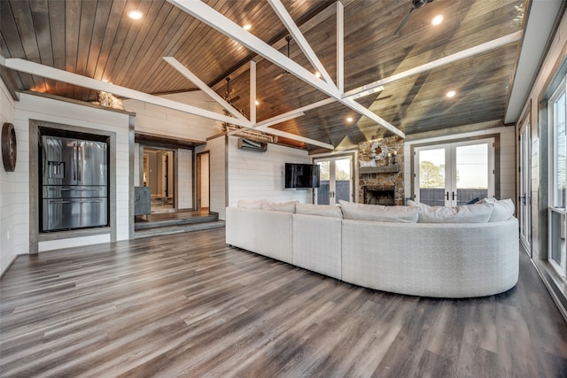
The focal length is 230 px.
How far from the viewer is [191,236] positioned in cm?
494

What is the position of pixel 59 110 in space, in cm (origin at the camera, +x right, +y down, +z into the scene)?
(-377, -133, 389)

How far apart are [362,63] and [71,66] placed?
4.95 meters

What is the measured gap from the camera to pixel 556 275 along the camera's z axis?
237cm

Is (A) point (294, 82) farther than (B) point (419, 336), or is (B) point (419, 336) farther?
(A) point (294, 82)

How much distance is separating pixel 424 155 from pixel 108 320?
7110 mm

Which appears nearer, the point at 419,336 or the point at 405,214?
the point at 419,336

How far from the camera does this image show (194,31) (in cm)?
356

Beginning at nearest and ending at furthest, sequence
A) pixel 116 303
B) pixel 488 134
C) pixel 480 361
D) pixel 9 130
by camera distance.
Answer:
pixel 480 361, pixel 116 303, pixel 9 130, pixel 488 134

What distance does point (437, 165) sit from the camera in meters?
6.01

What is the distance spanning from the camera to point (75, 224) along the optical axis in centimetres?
410

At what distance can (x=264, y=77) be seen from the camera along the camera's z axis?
5664 millimetres

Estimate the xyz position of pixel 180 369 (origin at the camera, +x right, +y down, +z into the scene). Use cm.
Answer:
(-61, 107, 136)

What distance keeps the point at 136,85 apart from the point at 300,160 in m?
5.42

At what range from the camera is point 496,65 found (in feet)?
12.9

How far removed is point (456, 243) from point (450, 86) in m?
3.87

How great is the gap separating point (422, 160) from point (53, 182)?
8.03 m

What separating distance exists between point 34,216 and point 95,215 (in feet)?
2.54

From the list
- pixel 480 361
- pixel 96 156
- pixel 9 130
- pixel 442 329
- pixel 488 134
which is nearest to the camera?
pixel 480 361

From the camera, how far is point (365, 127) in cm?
666

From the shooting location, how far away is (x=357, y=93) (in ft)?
12.6

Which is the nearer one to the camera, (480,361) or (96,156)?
(480,361)

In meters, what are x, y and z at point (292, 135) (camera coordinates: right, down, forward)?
(0.27, -1.52, 6.60)
